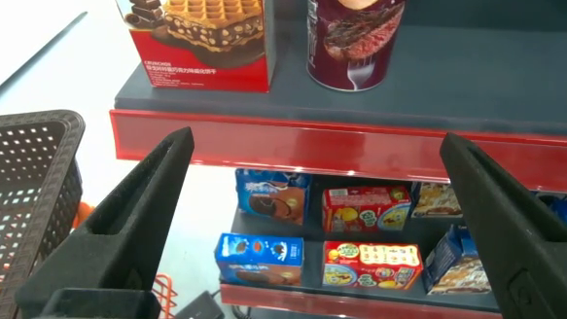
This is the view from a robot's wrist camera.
How far off is the shelf at <371, 147> from whoever took this picture? Report lengths in centimetres. -> 22.8 cm
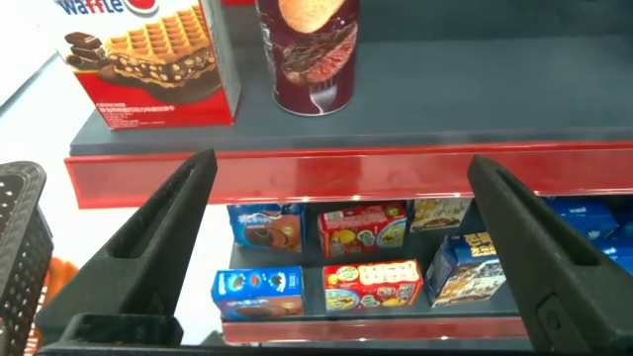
How far off is the spot at pixel <429, 168> from whoever took this picture? Report lengths in centimetres. -> 22.9 cm
